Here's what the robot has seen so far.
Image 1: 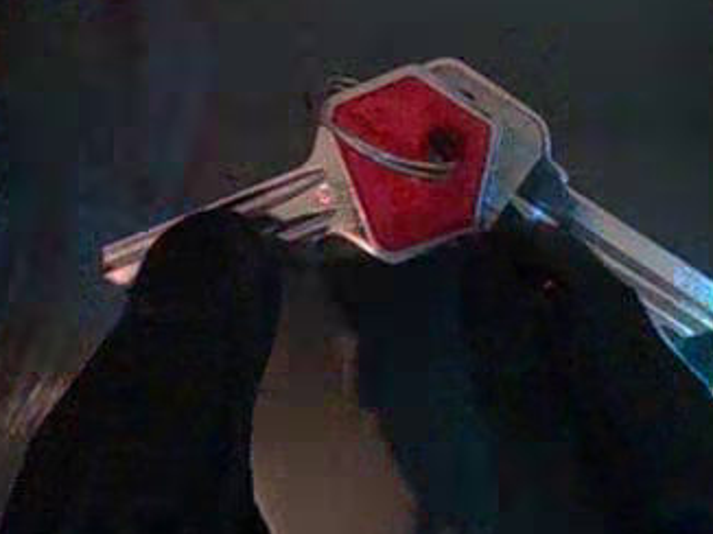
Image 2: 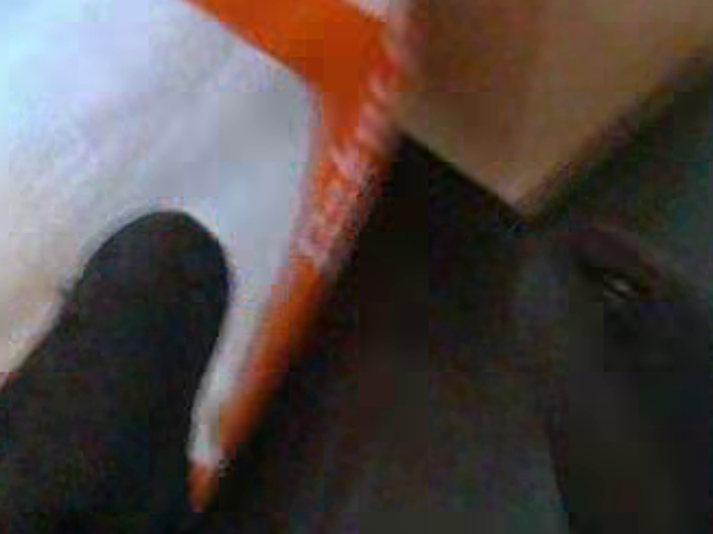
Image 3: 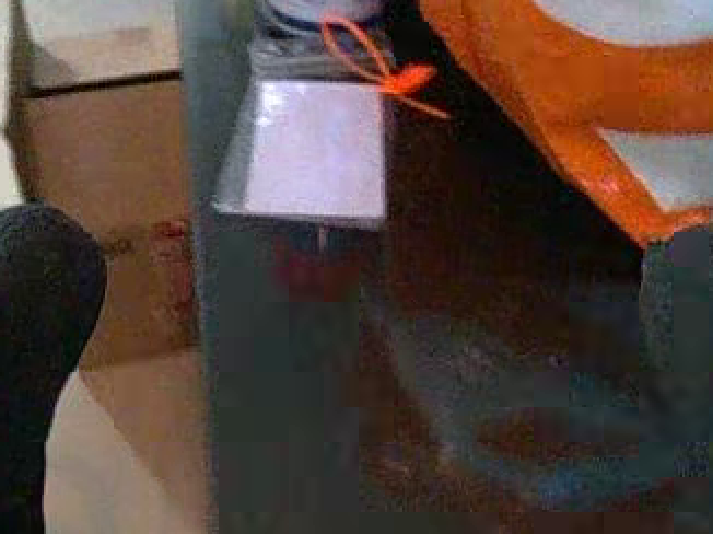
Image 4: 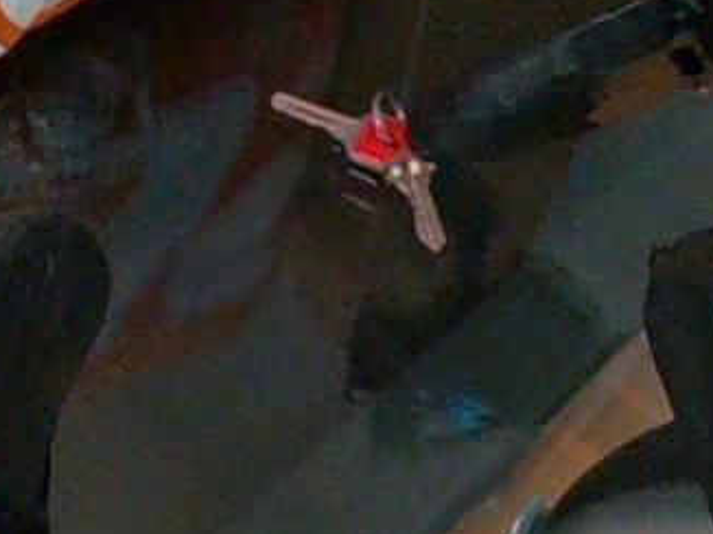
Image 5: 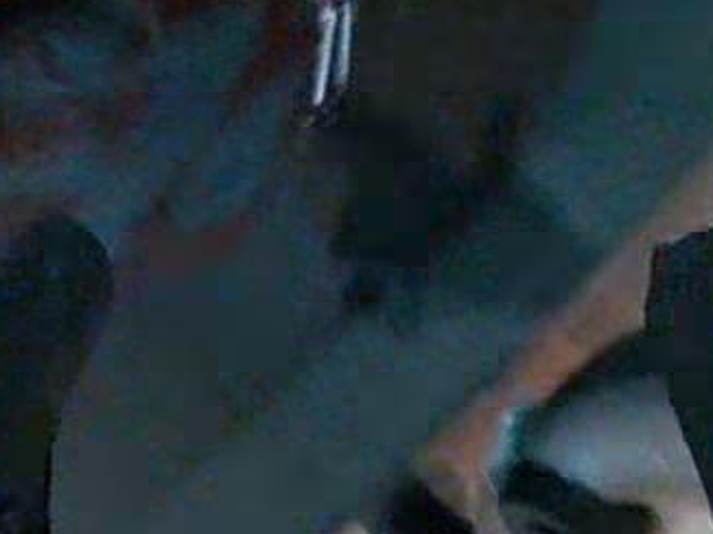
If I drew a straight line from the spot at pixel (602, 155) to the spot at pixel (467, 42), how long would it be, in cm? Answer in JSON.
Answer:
{"result_cm": 5.9}
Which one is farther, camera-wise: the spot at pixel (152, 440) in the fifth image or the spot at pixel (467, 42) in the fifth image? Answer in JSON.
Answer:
{"result": "spot at pixel (467, 42) in the fifth image"}
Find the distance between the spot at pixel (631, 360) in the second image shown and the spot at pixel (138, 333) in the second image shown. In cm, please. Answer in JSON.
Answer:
{"result_cm": 4.3}
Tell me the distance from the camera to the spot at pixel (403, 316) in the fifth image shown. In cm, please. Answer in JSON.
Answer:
{"result_cm": 25.8}
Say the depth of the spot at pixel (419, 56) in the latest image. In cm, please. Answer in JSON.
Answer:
{"result_cm": 29.4}
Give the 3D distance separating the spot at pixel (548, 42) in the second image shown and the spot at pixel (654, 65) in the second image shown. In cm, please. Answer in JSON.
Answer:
{"result_cm": 8.4}
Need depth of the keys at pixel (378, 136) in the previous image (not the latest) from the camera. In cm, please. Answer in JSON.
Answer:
{"result_cm": 28.1}
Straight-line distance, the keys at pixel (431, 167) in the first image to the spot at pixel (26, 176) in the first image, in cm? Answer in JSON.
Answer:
{"result_cm": 6.1}
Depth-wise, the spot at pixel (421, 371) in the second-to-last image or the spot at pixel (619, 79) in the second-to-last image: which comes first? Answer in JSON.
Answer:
{"result": "spot at pixel (619, 79) in the second-to-last image"}
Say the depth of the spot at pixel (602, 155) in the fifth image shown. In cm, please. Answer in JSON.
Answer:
{"result_cm": 29.0}
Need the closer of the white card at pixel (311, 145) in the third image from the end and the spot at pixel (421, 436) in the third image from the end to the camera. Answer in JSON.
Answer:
{"result": "spot at pixel (421, 436) in the third image from the end"}
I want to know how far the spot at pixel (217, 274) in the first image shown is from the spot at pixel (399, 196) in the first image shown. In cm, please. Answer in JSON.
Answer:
{"result_cm": 2.5}
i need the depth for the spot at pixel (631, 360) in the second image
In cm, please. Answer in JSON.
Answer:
{"result_cm": 7.5}
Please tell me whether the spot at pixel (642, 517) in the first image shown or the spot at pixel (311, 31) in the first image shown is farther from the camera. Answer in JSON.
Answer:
{"result": "spot at pixel (311, 31) in the first image shown"}
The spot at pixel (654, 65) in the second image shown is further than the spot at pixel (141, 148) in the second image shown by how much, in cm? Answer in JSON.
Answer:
{"result_cm": 18.8}
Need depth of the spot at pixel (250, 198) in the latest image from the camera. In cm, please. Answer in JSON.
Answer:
{"result_cm": 26.5}
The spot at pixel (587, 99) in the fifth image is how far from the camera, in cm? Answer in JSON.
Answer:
{"result_cm": 29.8}
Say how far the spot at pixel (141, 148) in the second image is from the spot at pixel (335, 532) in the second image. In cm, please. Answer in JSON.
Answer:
{"result_cm": 14.4}
